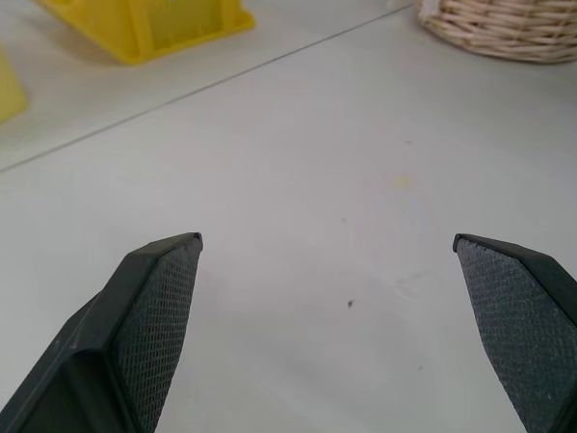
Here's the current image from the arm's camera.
- Report the depth value at point [170, 306].
- 3.2 inches
- How much distance separates the camera from point [134, 355]?
- 2.5 inches
- What's the camera's distance to point [529, 331]?
- 2.8 inches
- Distance of point [547, 273] from the lens?
- 2.8 inches
- what is distance of point [567, 361] to the camera
- 2.4 inches
